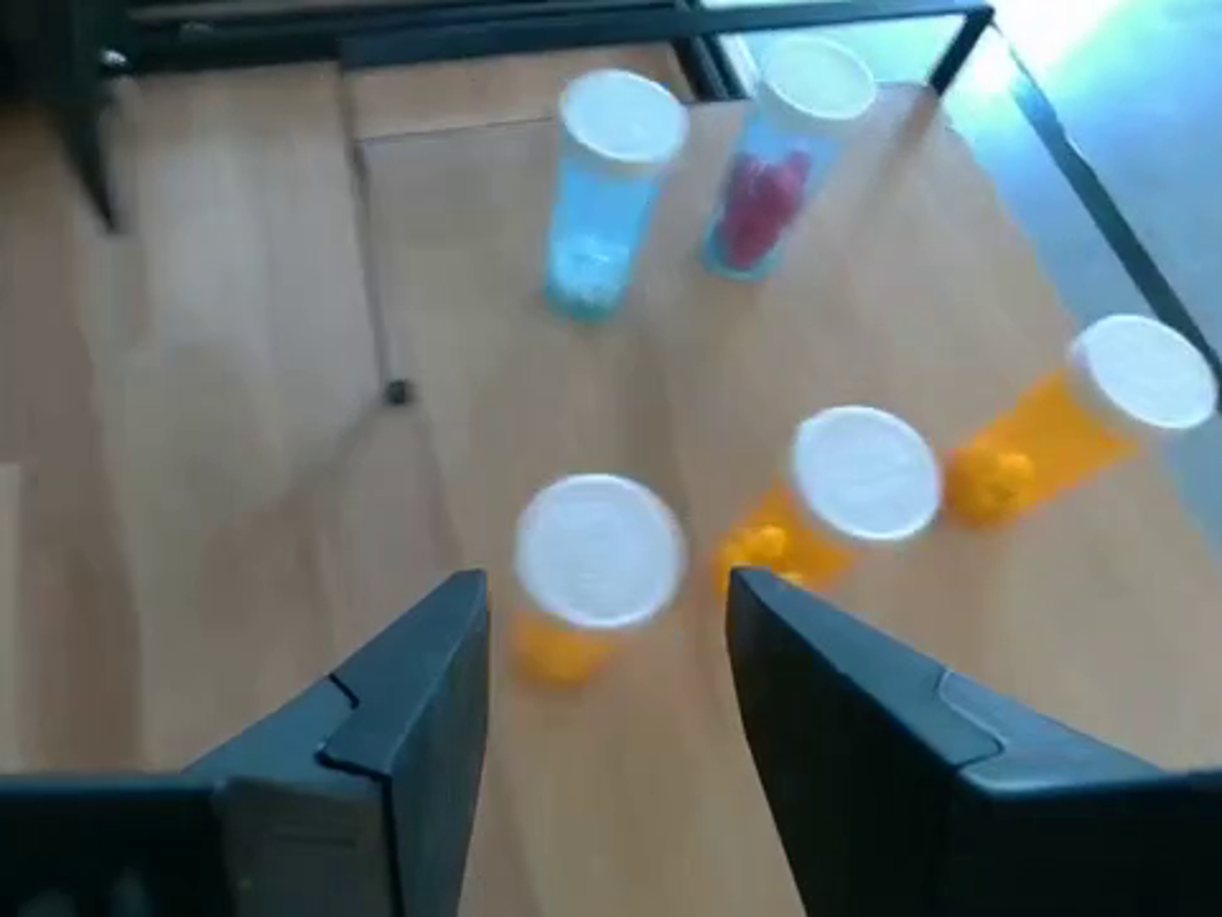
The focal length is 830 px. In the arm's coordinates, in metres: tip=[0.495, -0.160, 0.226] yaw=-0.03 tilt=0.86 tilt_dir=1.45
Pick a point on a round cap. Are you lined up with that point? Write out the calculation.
Round cap: at (596, 531)
Going straight down, the gripper lands at: (597, 641)
Gap right in the image ≈ 0.000 m
Gap up in the image ≈ 0.018 m
Image right, in the arm's axes = (cos(yaw), sin(yaw)) = (cos(-0.03), sin(-0.03)) = (1.000, -0.030)
Image up, in the arm's axes = (-sin(yaw), cos(yaw)) = (0.030, 1.000)
Move = gap right × image right + gap up × image up = 0.000 × (1.000, -0.030) + 0.018 × (0.030, 1.000) = (0.001, 0.018) m
New position = tip + move = (0.495, -0.160) + (0.001, 0.018) = (0.496, -0.142) m
Distance to move = √(0.001² + 0.018²) = 0.018 m
Lined up (within 0.02 m)? 0.018 < 0.02, so yes
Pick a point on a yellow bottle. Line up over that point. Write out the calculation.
Yellow bottle: at (1129, 396)
Going straight down, the gripper lands at: (597, 641)
Gap right in the image ≈ 0.104 m
Gap up in the image ≈ 0.050 m
Image right, in the arm's axes = (cos(yaw), sin(yaw)) = (cos(-0.03), sin(-0.03)) = (1.000, -0.030)
Image up, in the arm's axes = (-sin(yaw), cos(yaw)) = (0.030, 1.000)
Move = gap right × image right + gap up × image up = 0.104 × (1.000, -0.030) + 0.050 × (0.030, 1.000) = (0.105, 0.047) m
New position = tip + move = (0.495, -0.160) + (0.105, 0.047) = (0.600, -0.113) m
Distance to move = √(0.105² + 0.047²) = 0.115 m
Lined up to begin with (within 0.02 m)? 0.115 ≥ 0.02, so no
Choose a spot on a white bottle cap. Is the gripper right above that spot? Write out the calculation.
White bottle cap: at (619, 110)
Going straight down, the gripper lands at: (597, 641)
Gap right in the image ≈ 0.007 m
Gap up in the image ≈ 0.114 m
Image right, in the arm's axes = (cos(yaw), sin(yaw)) = (cos(-0.03), sin(-0.03)) = (1.000, -0.030)
Image up, in the arm's axes = (-sin(yaw), cos(yaw)) = (0.030, 1.000)
Move = gap right × image right + gap up × image up = 0.007 × (1.000, -0.030) + 0.114 × (0.030, 1.000) = (0.010, 0.114) m
New position = tip + move = (0.495, -0.160) + (0.010, 0.114) = (0.505, -0.046) m
Distance to move = √(0.010² + 0.114²) = 0.114 m
Lined up (within 0.02 m)? 0.114 ≥ 0.02, so no
